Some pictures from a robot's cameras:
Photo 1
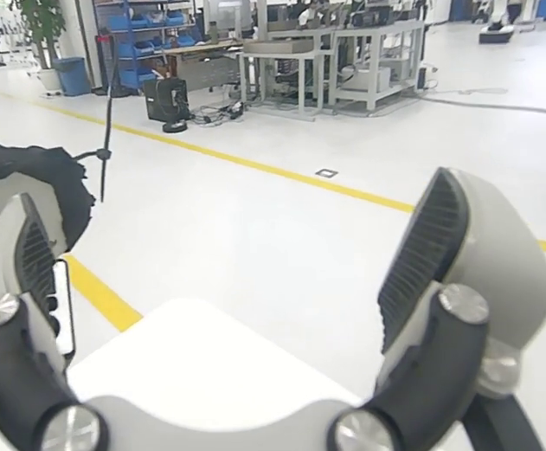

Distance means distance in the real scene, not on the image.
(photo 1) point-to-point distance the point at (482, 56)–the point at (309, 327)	19 ft
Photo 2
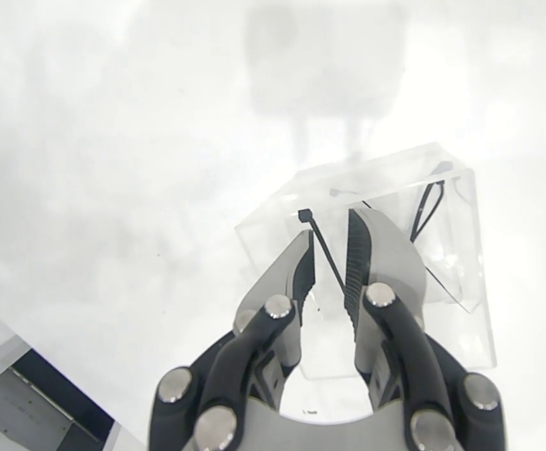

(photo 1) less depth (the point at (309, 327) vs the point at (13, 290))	the point at (13, 290)
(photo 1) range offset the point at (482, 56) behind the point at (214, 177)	10 ft
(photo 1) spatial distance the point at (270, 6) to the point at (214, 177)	9 ft
